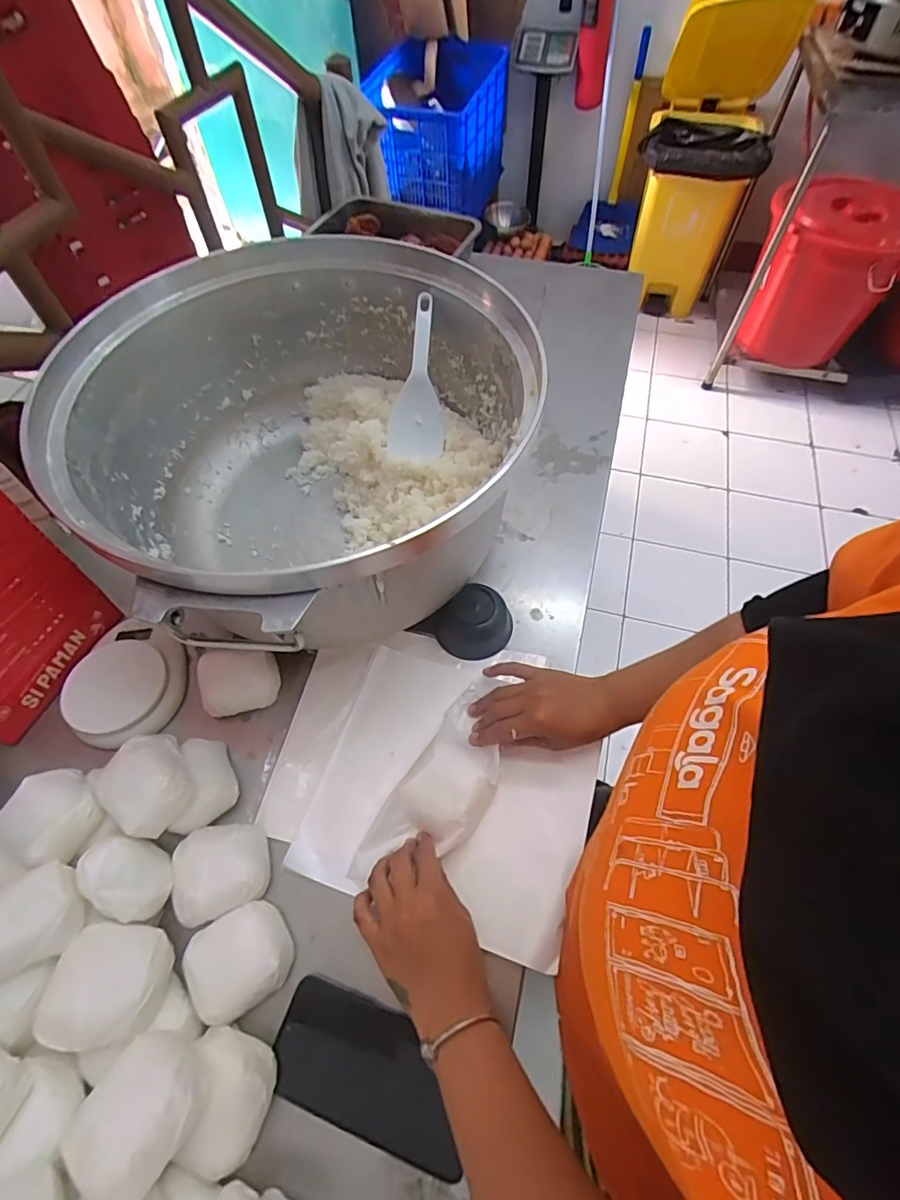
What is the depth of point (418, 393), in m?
0.61
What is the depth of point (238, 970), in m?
0.43
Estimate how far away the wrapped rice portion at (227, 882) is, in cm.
47.8
